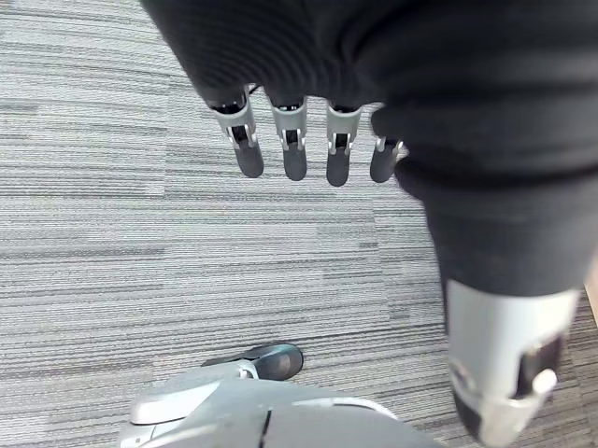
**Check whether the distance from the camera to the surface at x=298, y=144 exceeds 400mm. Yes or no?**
no

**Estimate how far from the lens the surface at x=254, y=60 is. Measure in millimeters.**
about 77mm

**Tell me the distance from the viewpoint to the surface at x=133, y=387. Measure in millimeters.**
about 490mm

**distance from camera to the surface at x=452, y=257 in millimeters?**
about 66mm

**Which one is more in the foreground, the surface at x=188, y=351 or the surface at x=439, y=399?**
the surface at x=188, y=351

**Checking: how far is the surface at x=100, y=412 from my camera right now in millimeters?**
about 479mm

